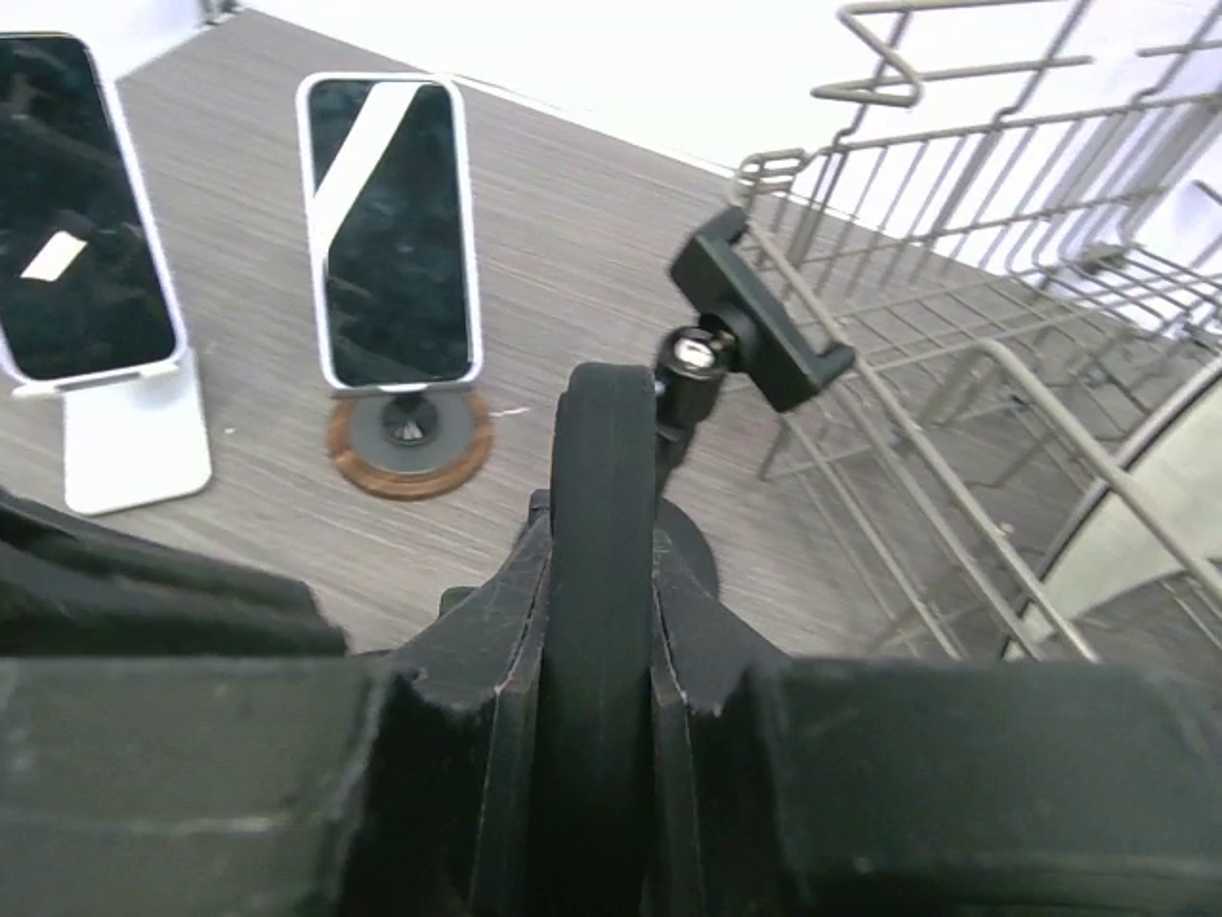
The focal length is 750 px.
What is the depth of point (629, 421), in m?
0.102
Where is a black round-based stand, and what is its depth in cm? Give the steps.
Location: (401, 447)
Opposite edges: (330, 452), (491, 441)
Apparent size = sqrt((491 - 330)^2 + (452 - 441)^2) = 161 px
Actual size ≈ 9.0 cm
Distance = focal length * actual size / apparent size = 750 * 9.0 / 161 = 41.9 cm
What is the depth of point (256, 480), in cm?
40.4
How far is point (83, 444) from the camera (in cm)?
39.2
